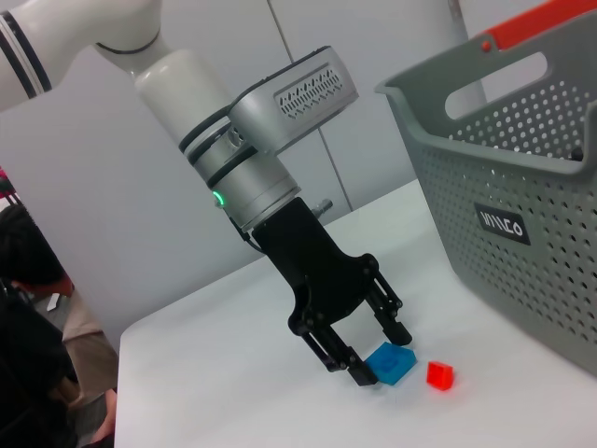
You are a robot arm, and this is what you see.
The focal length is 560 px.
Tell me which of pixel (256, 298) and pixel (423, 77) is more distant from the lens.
Pixel (256, 298).
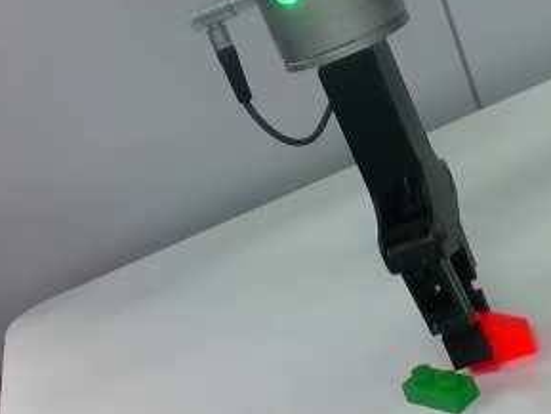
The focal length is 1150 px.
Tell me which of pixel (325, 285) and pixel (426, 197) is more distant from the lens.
Pixel (325, 285).
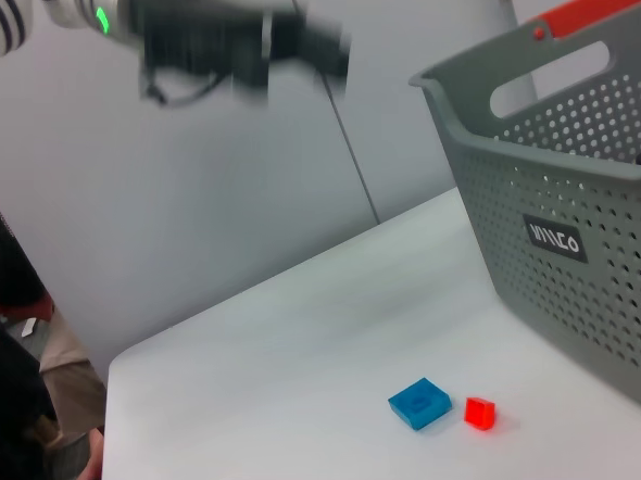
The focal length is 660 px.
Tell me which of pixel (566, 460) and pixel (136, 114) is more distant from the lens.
Pixel (136, 114).
